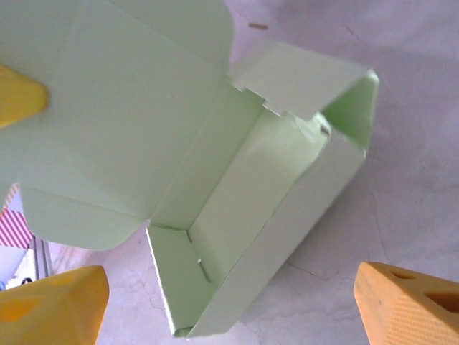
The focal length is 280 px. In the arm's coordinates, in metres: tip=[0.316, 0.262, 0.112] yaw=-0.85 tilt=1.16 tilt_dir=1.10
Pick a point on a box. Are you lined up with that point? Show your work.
Box: at (265, 180)
Spot straight below the gripper: (347, 307)
Offset right in the image ≈ -0.034 m
Offset up in the image ≈ 0.088 m
Image right, in the arm's axes = (cos(yaw), sin(yaw)) = (cos(-0.85), sin(-0.85)) = (0.660, -0.751)
Image up, in the arm's axes = (-sin(yaw), cos(yaw)) = (0.751, 0.660)
Move = offset right · image right + offset up · image up = -0.034 · (0.660, -0.751) + 0.088 · (0.751, 0.660) = (0.044, 0.084) m
Goal = tip + move = (0.316, 0.262) + (0.044, 0.084) = (0.360, 0.346) m
Length of the move = √(0.044² + 0.084²) = 0.095 m
Lined up (within 0.02 m)? 0.095 ≥ 0.02, so no
